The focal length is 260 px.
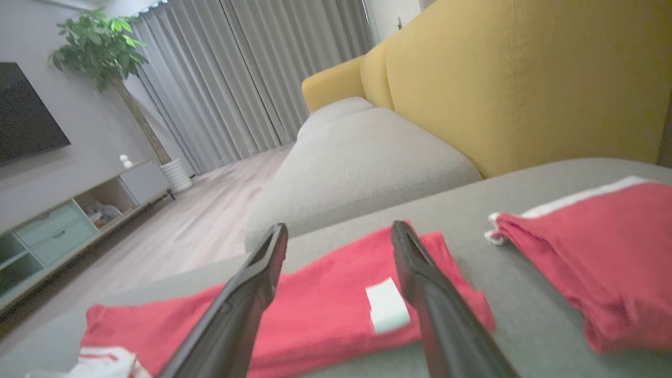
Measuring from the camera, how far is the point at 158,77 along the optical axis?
3.23 metres

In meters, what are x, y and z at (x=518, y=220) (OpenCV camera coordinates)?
(0.151, 0.009, 0.213)

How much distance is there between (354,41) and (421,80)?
2791mm

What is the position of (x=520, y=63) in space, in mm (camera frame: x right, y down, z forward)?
(291, -234, 401)

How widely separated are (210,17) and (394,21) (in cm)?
230.6

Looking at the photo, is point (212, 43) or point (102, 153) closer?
point (102, 153)

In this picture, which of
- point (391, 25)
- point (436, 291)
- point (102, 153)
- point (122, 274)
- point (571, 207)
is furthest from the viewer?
point (102, 153)

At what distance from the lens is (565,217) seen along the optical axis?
21.1 cm

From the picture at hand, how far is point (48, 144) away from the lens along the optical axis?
1971mm

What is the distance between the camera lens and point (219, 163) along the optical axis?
3.72 m

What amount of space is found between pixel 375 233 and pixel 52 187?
2.91 m

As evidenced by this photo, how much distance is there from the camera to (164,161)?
2.99 m

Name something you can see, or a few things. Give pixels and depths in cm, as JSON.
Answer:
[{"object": "garment", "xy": [314, 309], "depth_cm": 22.5}]

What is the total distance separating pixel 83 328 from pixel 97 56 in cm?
323.2

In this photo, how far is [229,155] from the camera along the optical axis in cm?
367.4

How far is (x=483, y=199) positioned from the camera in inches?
13.05

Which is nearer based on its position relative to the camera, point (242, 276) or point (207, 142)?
point (242, 276)

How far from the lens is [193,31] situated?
3.02 meters
